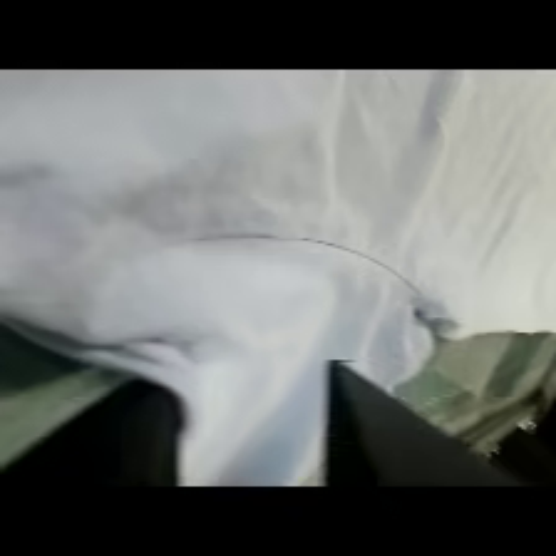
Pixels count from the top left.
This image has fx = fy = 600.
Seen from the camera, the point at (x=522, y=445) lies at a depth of 62 centimetres.
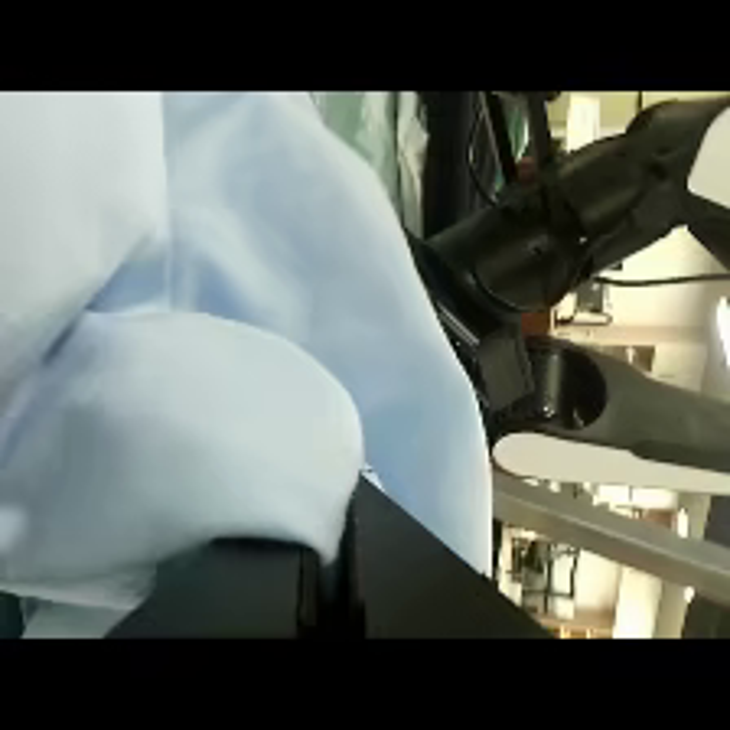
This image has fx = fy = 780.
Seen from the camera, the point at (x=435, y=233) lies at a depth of 70 centimetres.
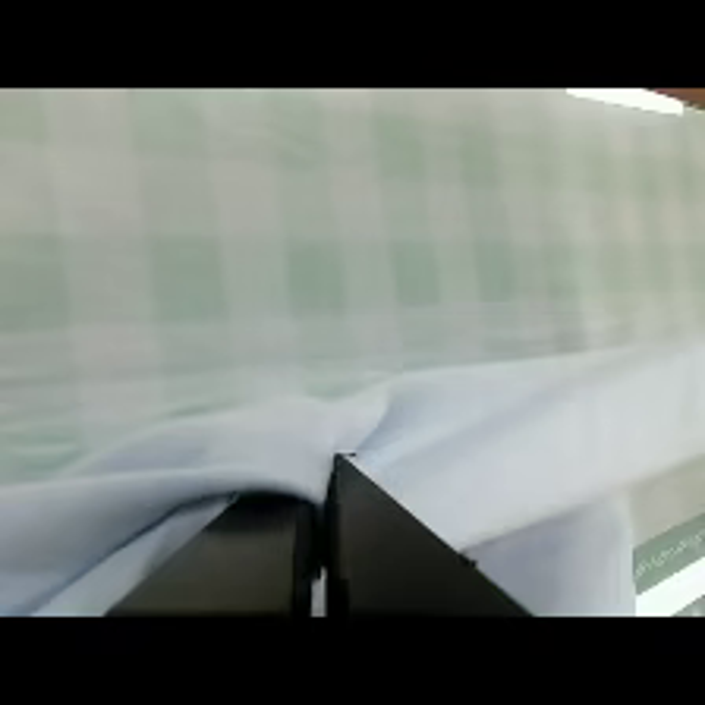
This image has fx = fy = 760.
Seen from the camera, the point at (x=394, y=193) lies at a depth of 45 centimetres.
